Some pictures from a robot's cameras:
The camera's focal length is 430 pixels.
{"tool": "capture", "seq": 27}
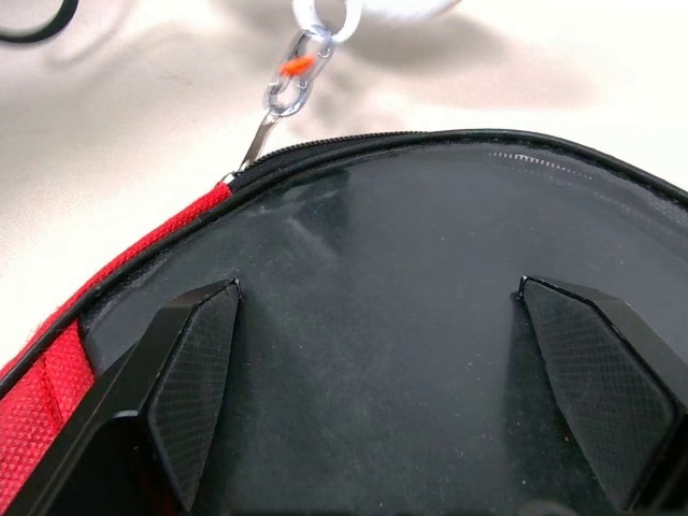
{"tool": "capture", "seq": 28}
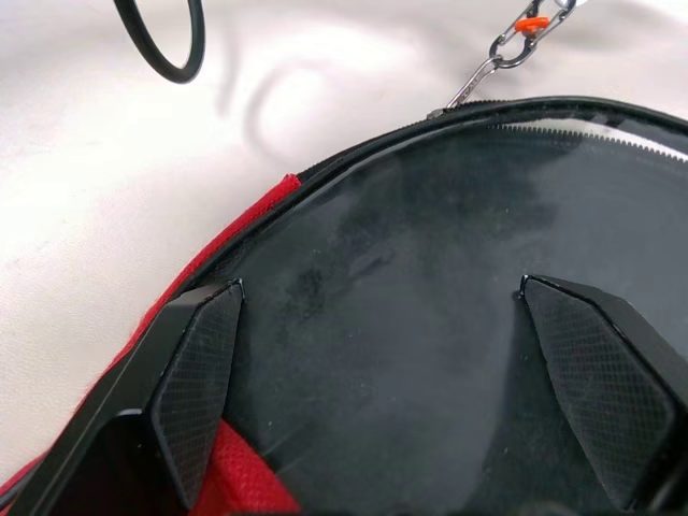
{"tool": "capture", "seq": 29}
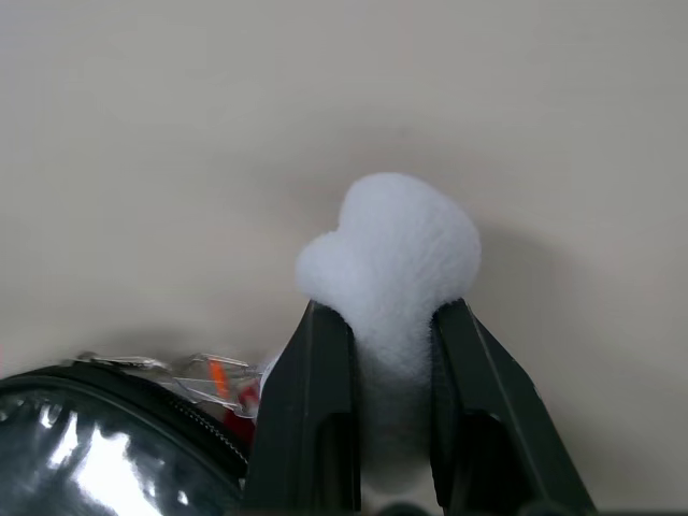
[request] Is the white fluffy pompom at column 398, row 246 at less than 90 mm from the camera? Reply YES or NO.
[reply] YES
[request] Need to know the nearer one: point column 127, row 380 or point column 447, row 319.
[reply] point column 447, row 319
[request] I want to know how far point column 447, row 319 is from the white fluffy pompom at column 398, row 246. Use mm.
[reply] 15 mm
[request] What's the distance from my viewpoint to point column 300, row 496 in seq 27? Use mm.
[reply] 81 mm
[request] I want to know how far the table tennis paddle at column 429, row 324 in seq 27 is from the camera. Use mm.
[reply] 99 mm
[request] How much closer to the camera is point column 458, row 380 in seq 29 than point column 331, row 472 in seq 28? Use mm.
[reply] 23 mm
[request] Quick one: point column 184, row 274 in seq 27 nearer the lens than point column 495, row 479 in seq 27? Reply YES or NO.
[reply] NO
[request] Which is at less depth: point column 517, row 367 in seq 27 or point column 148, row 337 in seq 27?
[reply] point column 148, row 337 in seq 27
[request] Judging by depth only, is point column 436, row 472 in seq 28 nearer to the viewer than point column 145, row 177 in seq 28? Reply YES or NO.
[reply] YES
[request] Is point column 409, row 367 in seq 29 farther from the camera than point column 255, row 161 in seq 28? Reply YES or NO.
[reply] NO
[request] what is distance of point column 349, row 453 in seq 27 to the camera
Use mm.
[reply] 85 mm
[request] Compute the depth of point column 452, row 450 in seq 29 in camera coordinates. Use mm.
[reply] 62 mm
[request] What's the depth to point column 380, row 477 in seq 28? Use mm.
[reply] 84 mm
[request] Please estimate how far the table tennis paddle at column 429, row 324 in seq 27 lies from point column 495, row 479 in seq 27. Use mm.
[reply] 34 mm
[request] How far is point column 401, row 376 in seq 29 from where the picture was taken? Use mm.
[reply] 70 mm
